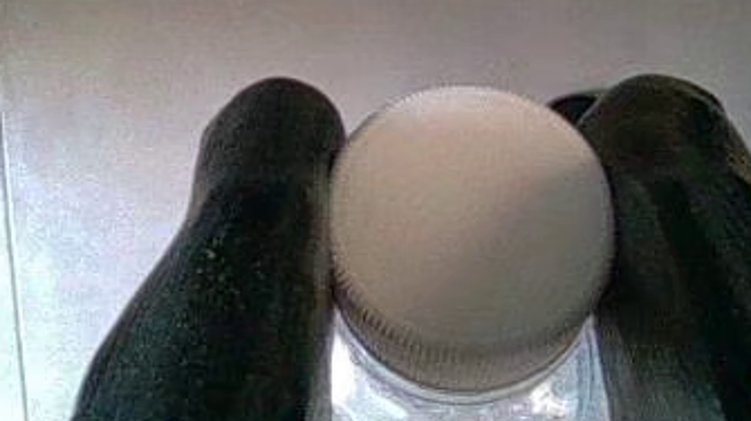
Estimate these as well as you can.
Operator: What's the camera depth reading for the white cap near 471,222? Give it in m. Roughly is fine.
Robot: 0.08
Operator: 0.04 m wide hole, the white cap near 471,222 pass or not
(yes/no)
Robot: yes
